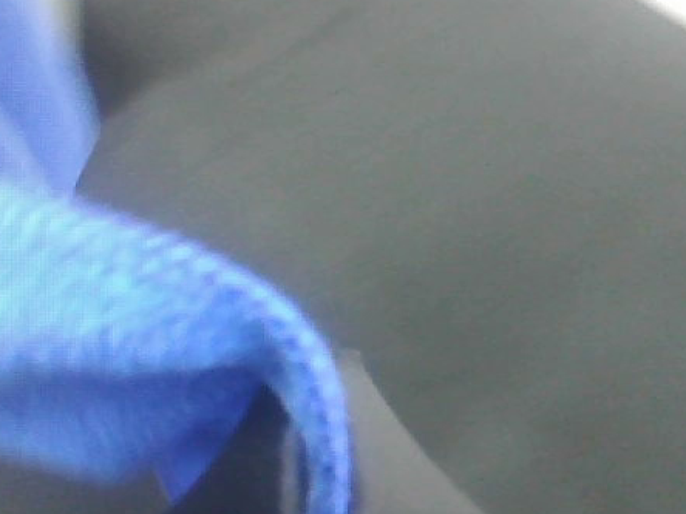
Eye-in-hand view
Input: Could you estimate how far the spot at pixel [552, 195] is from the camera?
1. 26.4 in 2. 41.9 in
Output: 1
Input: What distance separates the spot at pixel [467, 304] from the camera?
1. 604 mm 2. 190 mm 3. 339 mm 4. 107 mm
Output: 1
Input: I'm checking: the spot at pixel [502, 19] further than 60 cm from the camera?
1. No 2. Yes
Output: 2
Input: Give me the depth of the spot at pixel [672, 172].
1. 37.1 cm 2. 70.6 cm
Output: 2
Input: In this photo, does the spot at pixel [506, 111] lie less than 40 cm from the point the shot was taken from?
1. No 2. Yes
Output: 1
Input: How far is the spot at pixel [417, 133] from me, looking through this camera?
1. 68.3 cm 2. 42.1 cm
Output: 1
